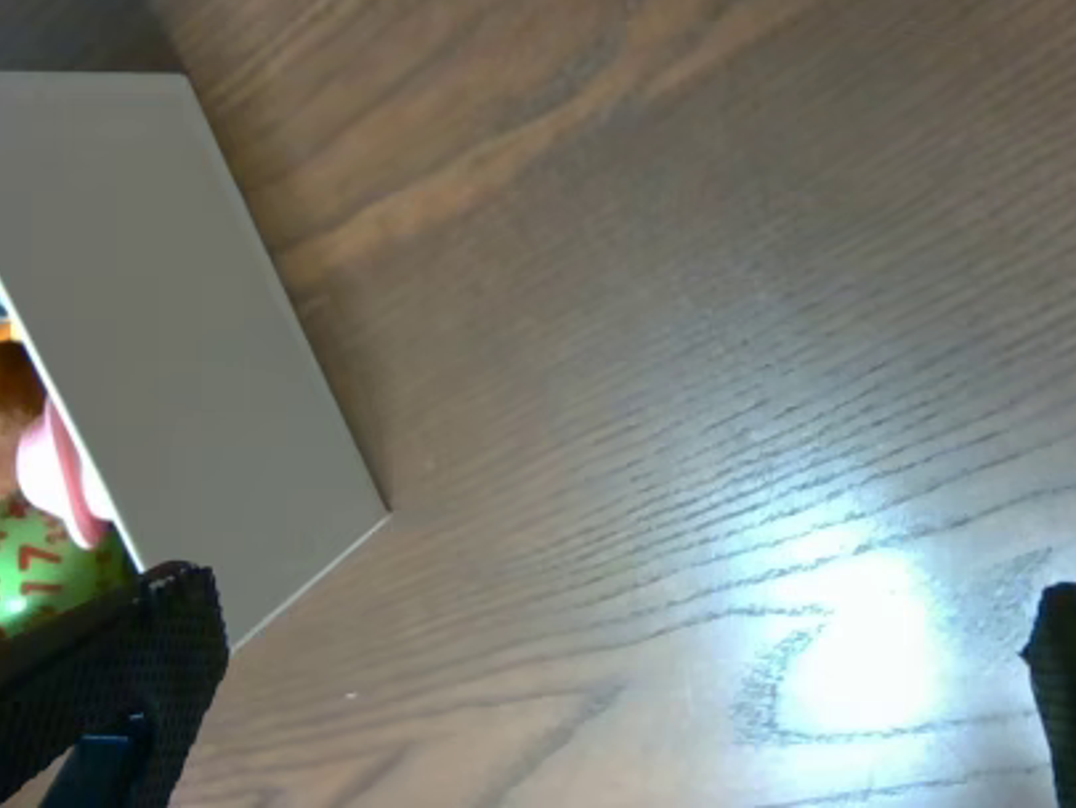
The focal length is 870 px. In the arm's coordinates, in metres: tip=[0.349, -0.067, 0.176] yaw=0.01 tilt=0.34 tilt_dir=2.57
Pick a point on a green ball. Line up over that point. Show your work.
Green ball: pixel (22, 572)
Where the gripper would land: (793, 297)
Offset right in the picture ≈ -0.277 m
Offset up in the picture ≈ -0.116 m
Picture right, in the arm's axes = (cos(yaw), sin(yaw)) = (cos(0.01), sin(0.01)) = (1.000, 0.010)
Picture up, in the arm's axes = (-sin(yaw), cos(yaw)) = (-0.010, 1.000)
Move = offset right * picture right + offset up * picture up = -0.277 * (1.000, 0.010) + (-0.116) * (-0.010, 1.000) = (-0.276, -0.119) m
Target = tip + move = (0.349, -0.067) + (-0.276, -0.119) = (0.073, -0.186) m
Distance to move = sqrt((-0.276)^2 + (-0.119)^2) = 0.301 m
Lined up to begin with (within 0.02 m)? 0.301 >= 0.02, so no
